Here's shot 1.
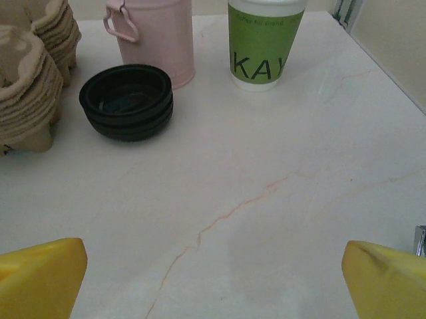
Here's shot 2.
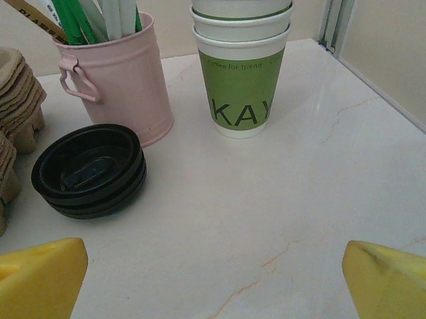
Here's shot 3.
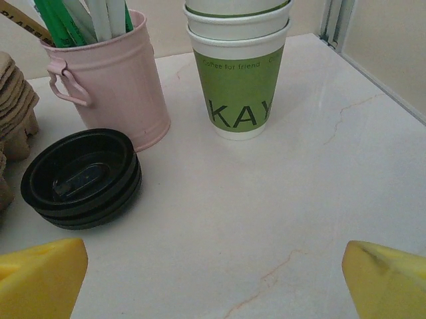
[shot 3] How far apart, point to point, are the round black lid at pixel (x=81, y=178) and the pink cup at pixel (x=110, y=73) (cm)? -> roughly 9.2 centimeters
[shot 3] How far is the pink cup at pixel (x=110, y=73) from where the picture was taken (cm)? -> roughly 21.6 centimeters
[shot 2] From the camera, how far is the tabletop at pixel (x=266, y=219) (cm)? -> roughly 21.5 centimeters
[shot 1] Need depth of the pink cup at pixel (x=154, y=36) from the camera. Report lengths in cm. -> roughly 27.1 centimeters
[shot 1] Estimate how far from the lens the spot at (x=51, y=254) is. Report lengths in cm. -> roughly 7.8 centimeters
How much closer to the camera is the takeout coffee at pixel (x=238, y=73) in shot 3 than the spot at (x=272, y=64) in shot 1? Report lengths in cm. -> 7.9 centimeters
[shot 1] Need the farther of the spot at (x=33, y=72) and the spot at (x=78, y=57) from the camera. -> the spot at (x=78, y=57)
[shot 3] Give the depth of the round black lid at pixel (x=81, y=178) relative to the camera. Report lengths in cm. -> roughly 22.3 centimeters
